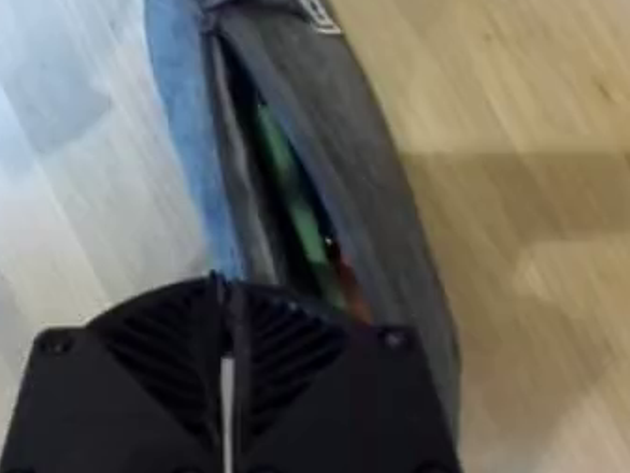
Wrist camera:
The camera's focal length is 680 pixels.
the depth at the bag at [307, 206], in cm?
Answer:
Around 22.8 cm.
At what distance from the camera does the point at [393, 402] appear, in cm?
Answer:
It's roughly 12.9 cm from the lens.
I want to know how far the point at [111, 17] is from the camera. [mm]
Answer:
About 323 mm.
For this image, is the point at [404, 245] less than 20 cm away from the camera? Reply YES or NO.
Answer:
NO
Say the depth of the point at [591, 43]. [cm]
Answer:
Estimated at 30.7 cm.
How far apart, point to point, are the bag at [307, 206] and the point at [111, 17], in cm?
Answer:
It's about 16.5 cm.
